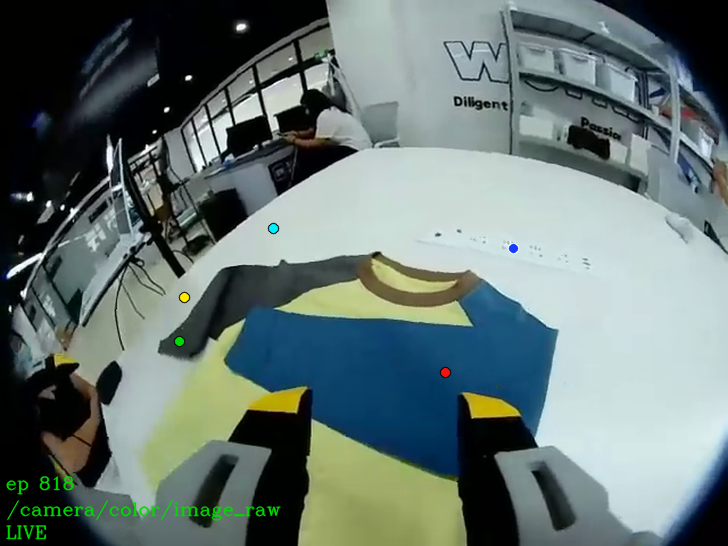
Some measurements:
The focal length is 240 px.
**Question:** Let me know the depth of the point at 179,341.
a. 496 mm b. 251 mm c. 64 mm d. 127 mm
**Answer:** b

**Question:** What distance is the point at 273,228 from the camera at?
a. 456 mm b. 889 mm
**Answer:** a

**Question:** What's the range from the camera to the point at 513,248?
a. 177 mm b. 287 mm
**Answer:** b

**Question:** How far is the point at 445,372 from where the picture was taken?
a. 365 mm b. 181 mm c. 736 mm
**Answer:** b

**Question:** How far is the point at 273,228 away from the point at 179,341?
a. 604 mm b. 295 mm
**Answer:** b

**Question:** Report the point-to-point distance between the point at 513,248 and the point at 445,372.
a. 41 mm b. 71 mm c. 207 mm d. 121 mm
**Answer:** c

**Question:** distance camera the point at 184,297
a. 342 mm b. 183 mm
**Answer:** a

